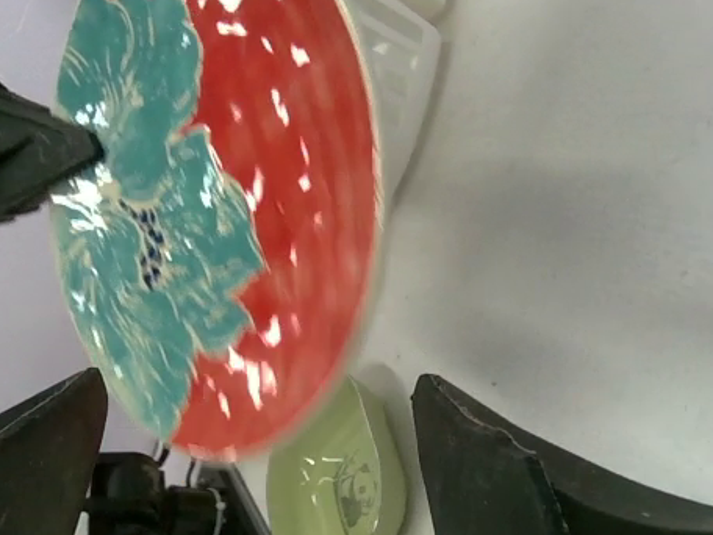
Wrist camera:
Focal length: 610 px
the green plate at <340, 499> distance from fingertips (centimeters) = 34.1
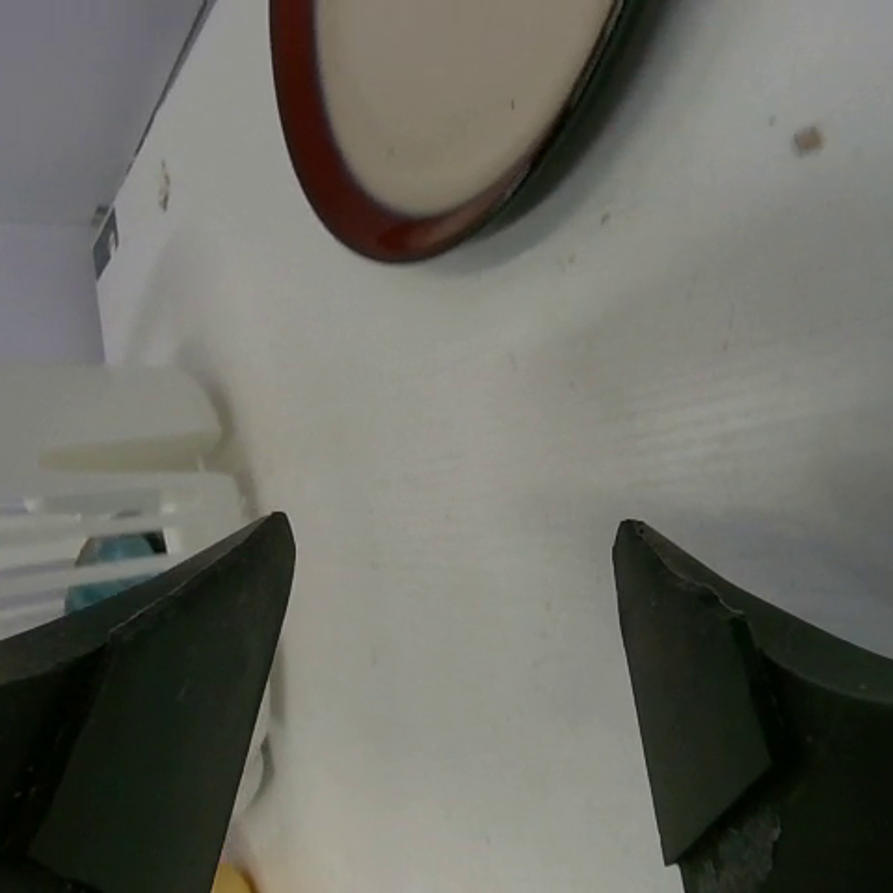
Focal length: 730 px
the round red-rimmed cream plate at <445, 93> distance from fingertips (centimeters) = 16.2
